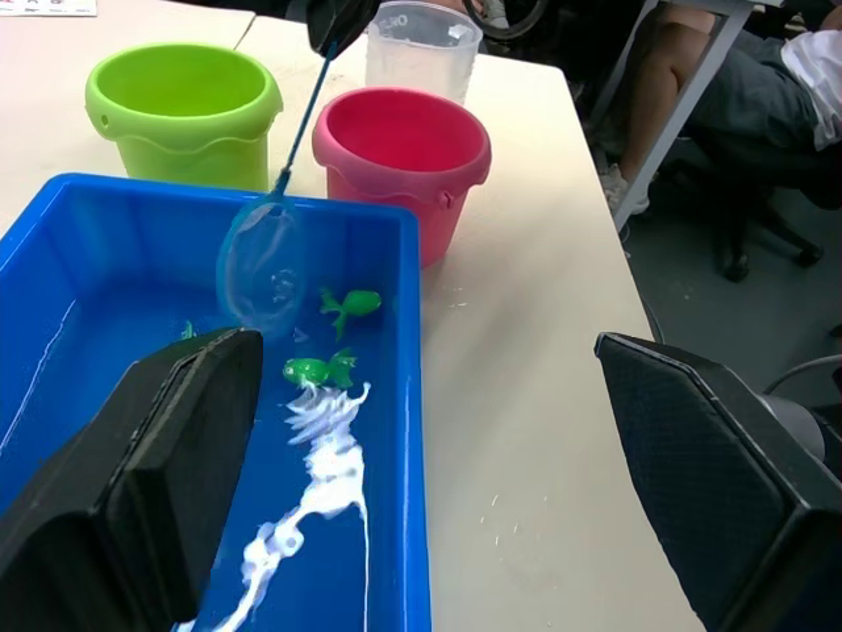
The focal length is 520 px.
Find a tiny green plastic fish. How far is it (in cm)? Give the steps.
Pixel: (303, 371)
Edge pixels: (283, 368), (349, 368)
Size in pixels = 349 − 283 = 66 px
Real size ≈ 3.4 cm
Distance from the camera = focal length × real size ÷ size in pixels = 520 × 3.4 ÷ 66 = 26.8 cm
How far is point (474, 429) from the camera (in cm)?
28.8
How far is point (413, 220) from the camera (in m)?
0.283
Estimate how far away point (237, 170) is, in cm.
33.3
